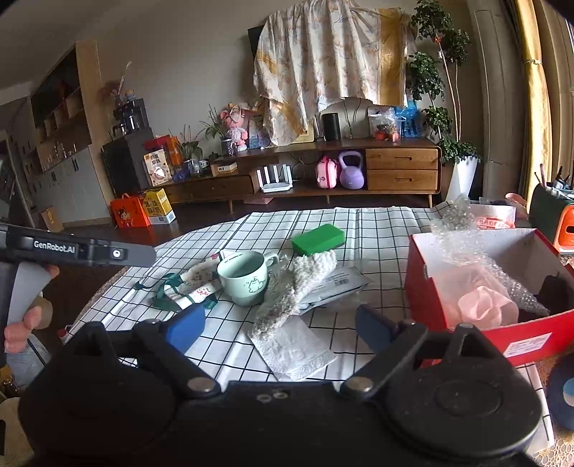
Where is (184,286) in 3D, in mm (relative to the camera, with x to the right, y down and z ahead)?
(-201, 87, 519)

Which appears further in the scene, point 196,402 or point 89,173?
point 89,173

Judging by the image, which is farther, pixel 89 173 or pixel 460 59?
pixel 89 173

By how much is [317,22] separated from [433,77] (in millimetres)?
856

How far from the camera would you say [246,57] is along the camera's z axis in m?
1.686

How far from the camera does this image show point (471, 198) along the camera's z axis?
1562mm

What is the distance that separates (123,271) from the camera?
64.4cm

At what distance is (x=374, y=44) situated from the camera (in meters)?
1.336

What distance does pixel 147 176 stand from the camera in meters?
2.182

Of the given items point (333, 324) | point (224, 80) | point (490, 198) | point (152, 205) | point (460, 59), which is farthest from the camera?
point (152, 205)

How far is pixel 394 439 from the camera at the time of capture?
4.2cm

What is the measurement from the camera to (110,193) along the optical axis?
8.180ft

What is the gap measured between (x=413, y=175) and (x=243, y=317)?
4.972ft

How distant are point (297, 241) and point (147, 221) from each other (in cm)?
209.7

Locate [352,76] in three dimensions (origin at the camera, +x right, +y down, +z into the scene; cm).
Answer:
(46.8, -111.2, 148.1)

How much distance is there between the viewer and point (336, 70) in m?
1.475

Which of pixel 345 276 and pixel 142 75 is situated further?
pixel 142 75

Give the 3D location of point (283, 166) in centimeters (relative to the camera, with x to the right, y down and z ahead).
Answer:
(0.9, -57.3, 191.9)

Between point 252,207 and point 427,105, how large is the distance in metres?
1.554

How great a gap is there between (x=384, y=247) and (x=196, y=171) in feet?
6.178

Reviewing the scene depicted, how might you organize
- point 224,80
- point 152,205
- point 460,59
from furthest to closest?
point 152,205
point 224,80
point 460,59

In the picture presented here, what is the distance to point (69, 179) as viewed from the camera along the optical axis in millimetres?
2505

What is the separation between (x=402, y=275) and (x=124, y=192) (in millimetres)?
2637
